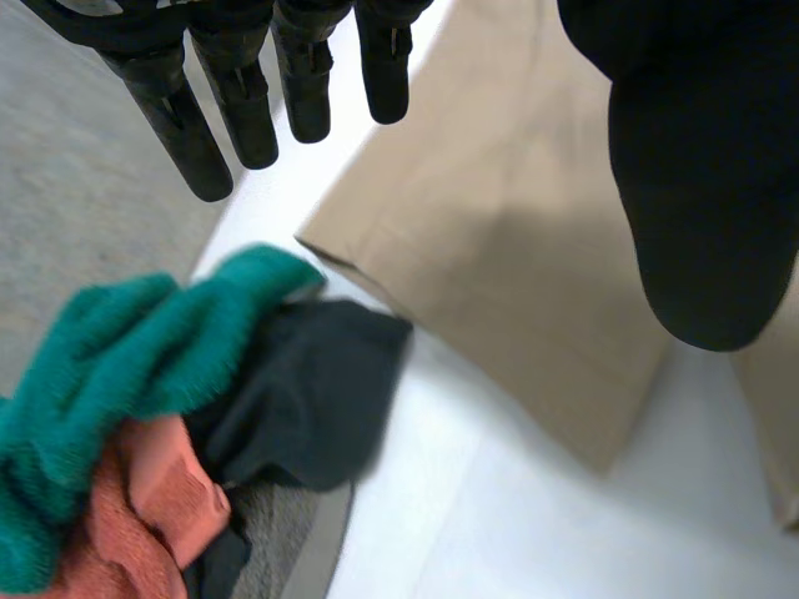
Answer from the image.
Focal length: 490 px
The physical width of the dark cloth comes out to 86 mm.
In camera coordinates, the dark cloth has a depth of 241 mm.
